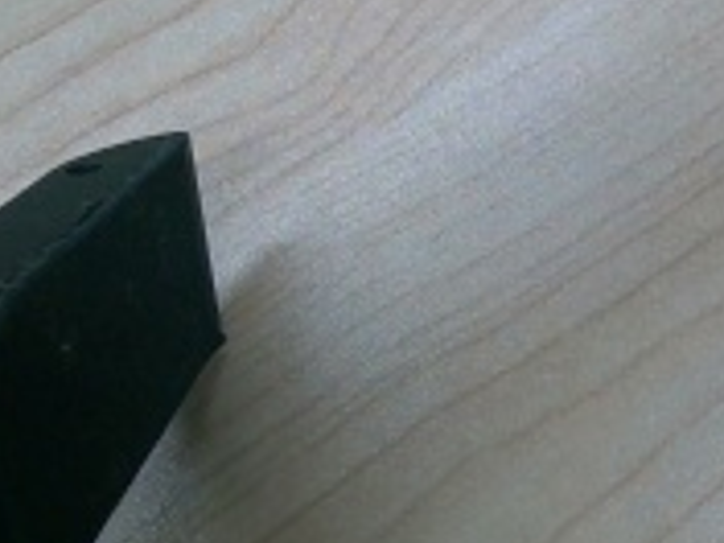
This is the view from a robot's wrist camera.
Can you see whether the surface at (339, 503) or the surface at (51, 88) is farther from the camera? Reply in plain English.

Looking at the surface at (339, 503) and the surface at (51, 88), the one further back is the surface at (51, 88).

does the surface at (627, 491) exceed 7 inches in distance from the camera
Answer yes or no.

no

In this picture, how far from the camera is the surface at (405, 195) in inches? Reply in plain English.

The estimated depth of the surface at (405, 195) from the camera is 4.1 inches.

